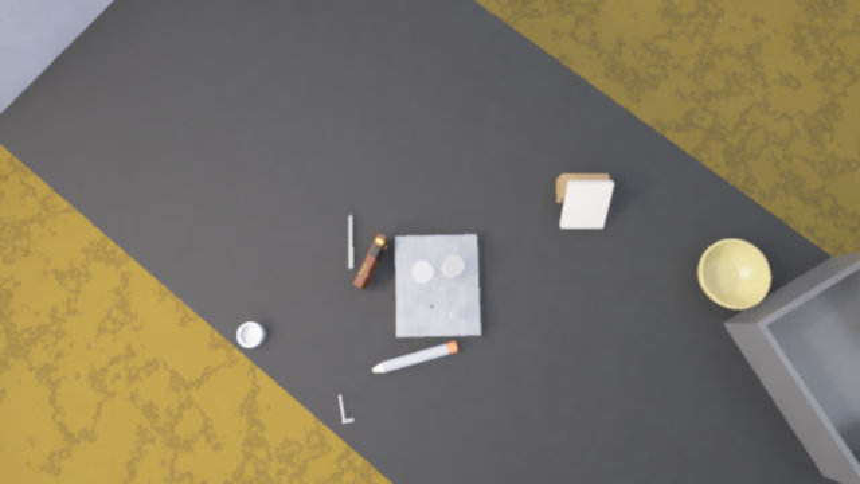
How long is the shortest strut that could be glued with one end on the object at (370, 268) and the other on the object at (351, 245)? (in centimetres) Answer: 1.7 cm
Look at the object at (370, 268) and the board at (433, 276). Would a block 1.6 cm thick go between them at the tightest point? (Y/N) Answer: N
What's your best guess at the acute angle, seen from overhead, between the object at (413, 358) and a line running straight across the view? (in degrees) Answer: 16°
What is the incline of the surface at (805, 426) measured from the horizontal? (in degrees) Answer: 90°
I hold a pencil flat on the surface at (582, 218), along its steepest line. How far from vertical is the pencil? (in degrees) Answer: 44°
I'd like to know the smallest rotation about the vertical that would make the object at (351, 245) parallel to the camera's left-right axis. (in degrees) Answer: 88°
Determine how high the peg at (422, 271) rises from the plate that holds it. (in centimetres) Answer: 0.6 cm
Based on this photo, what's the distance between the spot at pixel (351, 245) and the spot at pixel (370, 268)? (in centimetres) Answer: 6.5 cm
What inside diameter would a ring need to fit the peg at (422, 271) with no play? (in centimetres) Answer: 3.2 cm
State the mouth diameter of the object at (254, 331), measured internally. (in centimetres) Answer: 2.9 cm
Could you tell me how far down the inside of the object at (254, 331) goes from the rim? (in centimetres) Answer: 1.3 cm
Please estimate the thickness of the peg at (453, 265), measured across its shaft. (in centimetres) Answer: 3.1 cm
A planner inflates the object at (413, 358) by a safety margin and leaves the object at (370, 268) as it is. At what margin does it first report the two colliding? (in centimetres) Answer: 10.6 cm
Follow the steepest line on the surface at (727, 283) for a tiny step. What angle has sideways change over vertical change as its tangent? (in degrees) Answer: 90°
